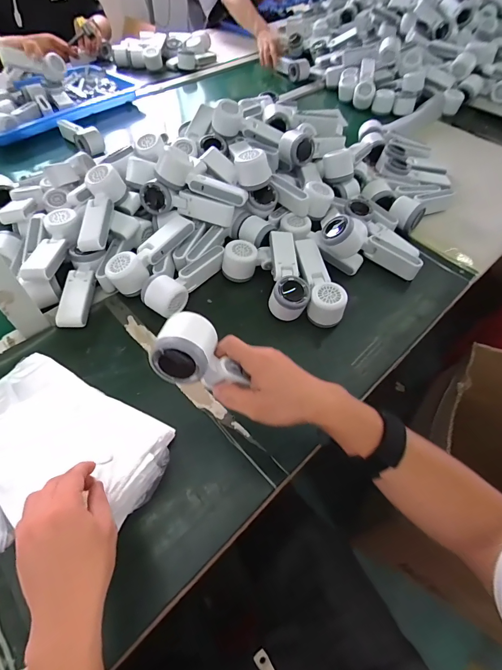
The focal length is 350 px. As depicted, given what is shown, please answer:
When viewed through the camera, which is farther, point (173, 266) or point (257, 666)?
point (173, 266)

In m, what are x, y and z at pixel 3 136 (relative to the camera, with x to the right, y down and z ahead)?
(-0.626, -0.504, 0.880)

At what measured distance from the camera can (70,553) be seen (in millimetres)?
277

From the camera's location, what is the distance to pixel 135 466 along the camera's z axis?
402 millimetres

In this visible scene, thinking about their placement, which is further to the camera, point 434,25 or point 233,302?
point 434,25

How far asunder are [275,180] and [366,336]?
34.3 centimetres

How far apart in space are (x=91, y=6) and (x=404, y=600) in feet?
7.67

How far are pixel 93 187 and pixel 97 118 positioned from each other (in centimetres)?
58.5

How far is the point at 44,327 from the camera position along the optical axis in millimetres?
545

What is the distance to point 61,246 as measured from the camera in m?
0.58

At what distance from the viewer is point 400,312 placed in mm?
631

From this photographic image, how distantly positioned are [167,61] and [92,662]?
60.80 inches

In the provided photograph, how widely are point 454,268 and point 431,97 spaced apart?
65.9 centimetres

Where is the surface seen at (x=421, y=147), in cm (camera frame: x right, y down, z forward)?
(39.3, -43.4, 80.7)

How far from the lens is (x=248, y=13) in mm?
1217

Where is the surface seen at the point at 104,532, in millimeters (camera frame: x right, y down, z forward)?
(-128, 172, 315)

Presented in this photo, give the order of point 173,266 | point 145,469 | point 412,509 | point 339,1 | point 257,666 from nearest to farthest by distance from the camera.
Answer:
1. point 412,509
2. point 145,469
3. point 257,666
4. point 173,266
5. point 339,1

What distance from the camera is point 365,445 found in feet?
1.18

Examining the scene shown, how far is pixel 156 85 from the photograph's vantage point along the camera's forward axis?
116.6 cm

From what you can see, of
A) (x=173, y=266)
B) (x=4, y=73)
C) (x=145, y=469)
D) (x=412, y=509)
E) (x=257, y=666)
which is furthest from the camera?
(x=4, y=73)

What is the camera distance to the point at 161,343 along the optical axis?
1.124 feet

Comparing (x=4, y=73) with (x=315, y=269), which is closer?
(x=315, y=269)

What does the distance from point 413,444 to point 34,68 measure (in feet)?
4.11
